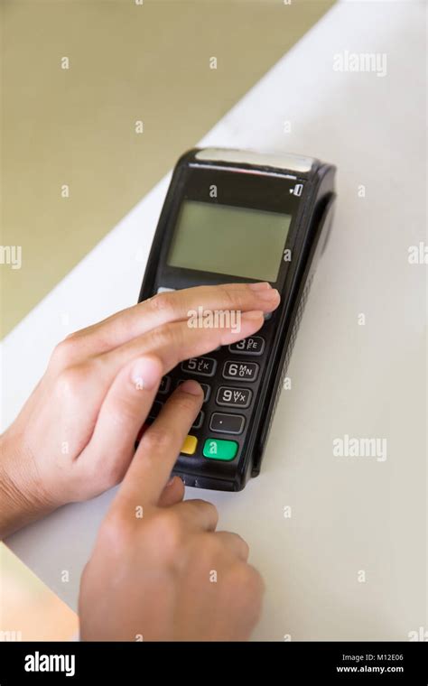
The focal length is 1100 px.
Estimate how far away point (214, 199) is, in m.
0.534
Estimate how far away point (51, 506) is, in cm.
50.2
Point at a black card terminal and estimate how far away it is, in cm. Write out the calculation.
Position in the image: (239, 248)
Endpoints: (218, 489), (253, 153)
Apparent size = sqrt((253 - 218)^2 + (489 - 153)^2) = 338 px
Physical size ≈ 16.1 cm
Distance from the camera = focal length * physical size / apparent size = 1100 * 16.1 / 338 = 52.4 cm
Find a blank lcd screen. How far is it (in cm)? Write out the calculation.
Position in the image: (229, 240)
Endpoints: (173, 236), (284, 245)
Apparent size = sqrt((284 - 173)^2 + (245 - 236)^2) = 111 px
Physical size ≈ 5.4 cm
Distance from the camera = focal length * physical size / apparent size = 1100 * 5.4 / 111 = 53.5 cm
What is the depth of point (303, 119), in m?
0.593
